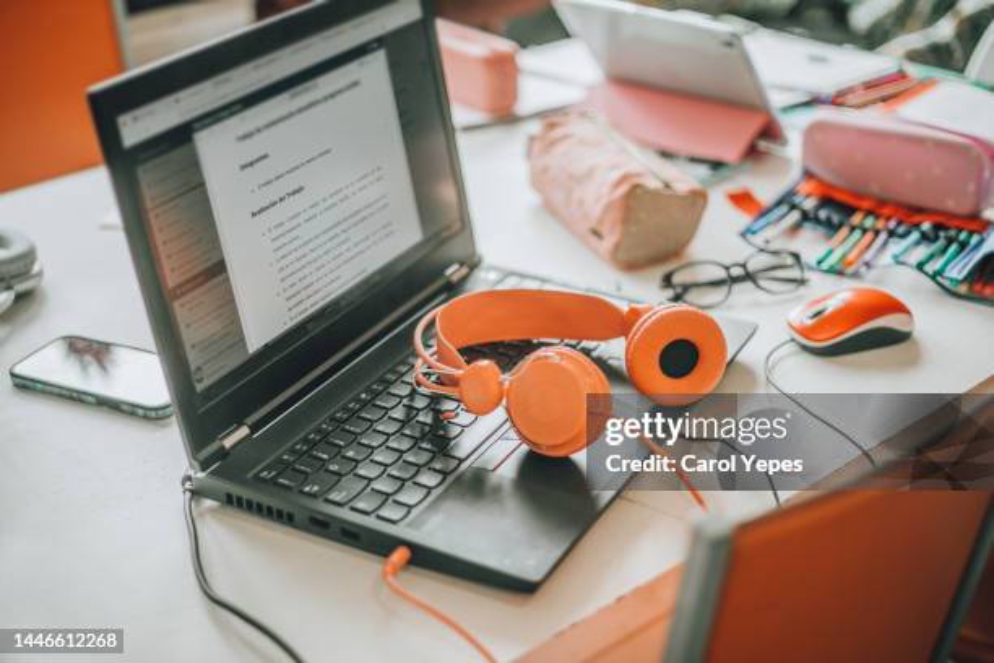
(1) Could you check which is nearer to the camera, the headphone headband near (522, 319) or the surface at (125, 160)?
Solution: surface at (125, 160)
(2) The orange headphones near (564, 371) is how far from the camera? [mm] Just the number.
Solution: 985
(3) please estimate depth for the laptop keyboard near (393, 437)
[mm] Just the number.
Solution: 1025
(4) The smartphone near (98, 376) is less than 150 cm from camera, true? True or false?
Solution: true
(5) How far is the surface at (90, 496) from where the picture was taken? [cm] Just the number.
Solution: 101.8
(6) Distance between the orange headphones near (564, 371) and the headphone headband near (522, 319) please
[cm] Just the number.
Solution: 14.3
